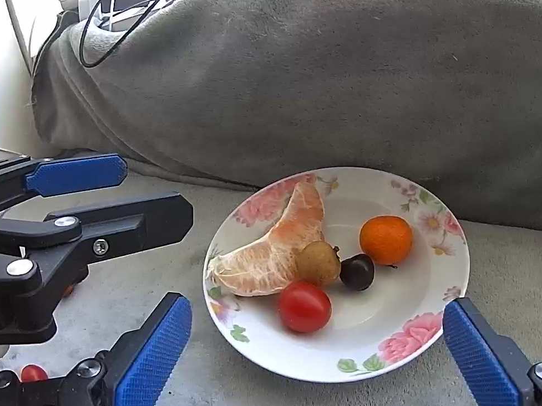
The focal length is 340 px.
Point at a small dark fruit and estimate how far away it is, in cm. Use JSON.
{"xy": [356, 272], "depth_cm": 21.8}
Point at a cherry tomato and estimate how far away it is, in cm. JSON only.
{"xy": [304, 307], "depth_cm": 19.6}
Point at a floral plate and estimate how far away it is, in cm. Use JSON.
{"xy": [388, 324], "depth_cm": 19.6}
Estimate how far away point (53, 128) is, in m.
0.390
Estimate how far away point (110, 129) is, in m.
0.365
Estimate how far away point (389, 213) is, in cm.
26.2
